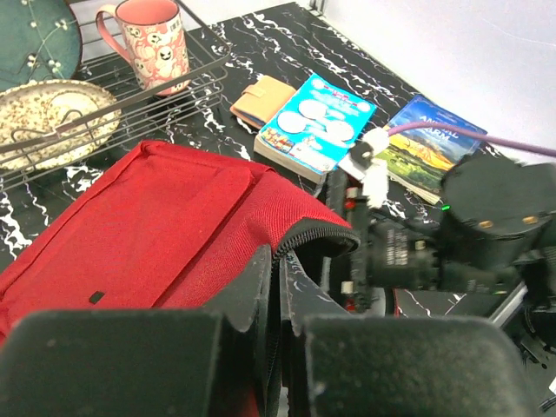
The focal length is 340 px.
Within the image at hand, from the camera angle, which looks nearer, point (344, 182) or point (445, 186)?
point (445, 186)

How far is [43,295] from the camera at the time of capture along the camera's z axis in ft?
1.15

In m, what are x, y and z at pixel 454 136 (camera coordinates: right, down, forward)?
(0.307, -0.131, 0.588)

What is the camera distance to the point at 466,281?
0.831 ft

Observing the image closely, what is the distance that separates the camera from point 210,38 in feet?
2.27

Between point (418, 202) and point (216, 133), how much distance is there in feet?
1.10

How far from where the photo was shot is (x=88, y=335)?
3.3cm

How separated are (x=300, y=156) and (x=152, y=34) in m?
0.27

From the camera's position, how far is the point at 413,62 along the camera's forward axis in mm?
710

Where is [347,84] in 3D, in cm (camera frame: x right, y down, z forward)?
(13.3, -24.7, 65.6)

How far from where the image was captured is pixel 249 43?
0.70 m

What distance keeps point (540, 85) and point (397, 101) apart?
0.739ft

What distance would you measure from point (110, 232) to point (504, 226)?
38.3cm

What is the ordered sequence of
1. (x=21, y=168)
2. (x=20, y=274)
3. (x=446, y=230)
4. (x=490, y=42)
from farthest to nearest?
(x=490, y=42)
(x=21, y=168)
(x=20, y=274)
(x=446, y=230)

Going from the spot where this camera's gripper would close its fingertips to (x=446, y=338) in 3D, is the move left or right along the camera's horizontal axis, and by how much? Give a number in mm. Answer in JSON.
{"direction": "right", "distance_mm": 18}

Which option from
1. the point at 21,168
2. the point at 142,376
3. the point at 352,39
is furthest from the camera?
the point at 352,39

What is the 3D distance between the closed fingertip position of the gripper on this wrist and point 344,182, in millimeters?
144

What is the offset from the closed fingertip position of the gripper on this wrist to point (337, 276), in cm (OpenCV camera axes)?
(4.7, 3.1, 11.2)

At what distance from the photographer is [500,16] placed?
1.815 feet

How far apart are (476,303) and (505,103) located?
388mm

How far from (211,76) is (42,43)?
260 mm

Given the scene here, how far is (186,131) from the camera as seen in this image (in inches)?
21.46

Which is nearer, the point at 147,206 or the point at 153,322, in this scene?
the point at 153,322

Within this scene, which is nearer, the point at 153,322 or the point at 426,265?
the point at 153,322

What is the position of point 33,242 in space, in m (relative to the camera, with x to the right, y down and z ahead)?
(-0.285, 0.036, 0.388)

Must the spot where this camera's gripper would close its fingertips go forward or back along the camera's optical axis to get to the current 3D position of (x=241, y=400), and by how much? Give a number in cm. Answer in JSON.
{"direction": "back", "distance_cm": 9.2}

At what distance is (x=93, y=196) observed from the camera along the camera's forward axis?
1.372ft
